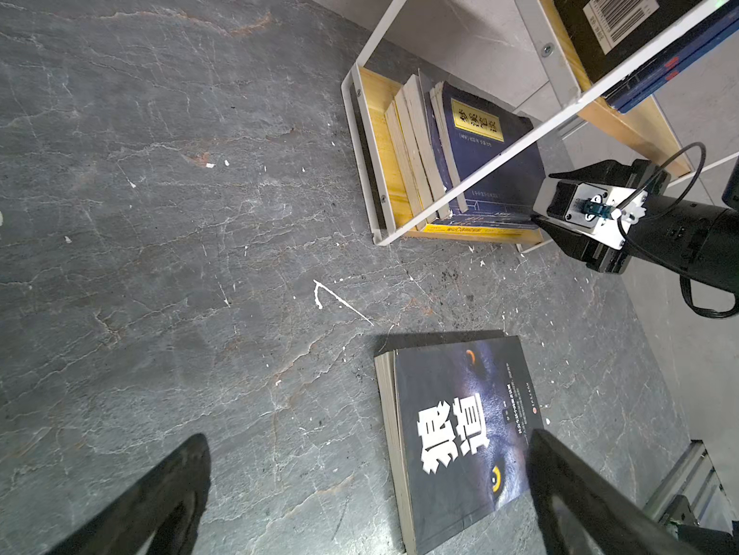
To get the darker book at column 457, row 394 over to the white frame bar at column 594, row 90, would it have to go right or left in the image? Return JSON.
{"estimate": "right"}
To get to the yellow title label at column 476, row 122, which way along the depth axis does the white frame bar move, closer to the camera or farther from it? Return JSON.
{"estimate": "farther"}
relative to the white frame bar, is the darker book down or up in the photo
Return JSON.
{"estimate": "down"}
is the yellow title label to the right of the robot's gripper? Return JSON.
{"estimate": true}
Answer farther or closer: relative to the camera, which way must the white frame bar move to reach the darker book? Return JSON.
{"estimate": "farther"}
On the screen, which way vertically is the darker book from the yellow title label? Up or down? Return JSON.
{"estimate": "down"}
